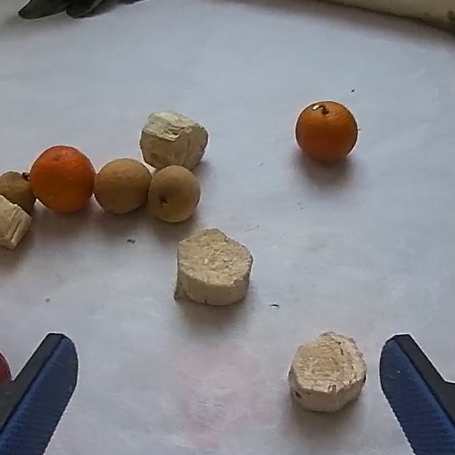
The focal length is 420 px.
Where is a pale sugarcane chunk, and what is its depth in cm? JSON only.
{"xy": [212, 264], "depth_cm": 16.7}
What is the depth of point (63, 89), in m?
0.28
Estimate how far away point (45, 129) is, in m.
0.25
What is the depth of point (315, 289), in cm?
17.7
